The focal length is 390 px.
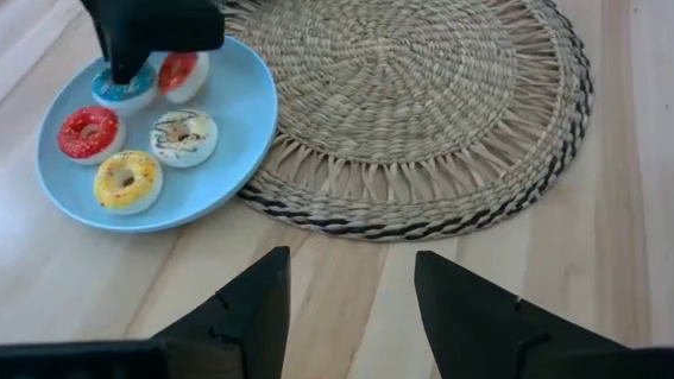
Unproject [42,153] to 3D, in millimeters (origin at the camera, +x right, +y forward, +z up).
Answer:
(-221, 278, 27)

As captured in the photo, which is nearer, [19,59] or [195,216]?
[195,216]

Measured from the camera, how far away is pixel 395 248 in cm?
26.4

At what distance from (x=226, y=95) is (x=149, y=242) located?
0.13m

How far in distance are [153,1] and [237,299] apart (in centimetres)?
19.9

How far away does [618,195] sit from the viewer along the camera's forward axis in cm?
28.5

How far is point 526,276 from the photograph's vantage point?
0.26 m

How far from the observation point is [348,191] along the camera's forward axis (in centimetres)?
27.9

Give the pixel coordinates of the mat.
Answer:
(415, 100)

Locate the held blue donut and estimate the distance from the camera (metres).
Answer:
[127,90], 0.303 metres

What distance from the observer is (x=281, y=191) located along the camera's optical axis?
0.28 metres

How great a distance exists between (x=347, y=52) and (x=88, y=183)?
9.35 inches

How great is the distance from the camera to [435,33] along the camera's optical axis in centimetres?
36.3

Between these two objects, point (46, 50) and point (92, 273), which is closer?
point (92, 273)

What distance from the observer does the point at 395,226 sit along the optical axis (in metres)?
0.27

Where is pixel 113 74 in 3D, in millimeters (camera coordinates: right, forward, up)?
(-173, 290, 89)

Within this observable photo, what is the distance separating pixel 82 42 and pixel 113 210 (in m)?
0.21

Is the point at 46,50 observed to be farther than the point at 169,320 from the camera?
Yes

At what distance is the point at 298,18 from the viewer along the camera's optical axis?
1.217 ft
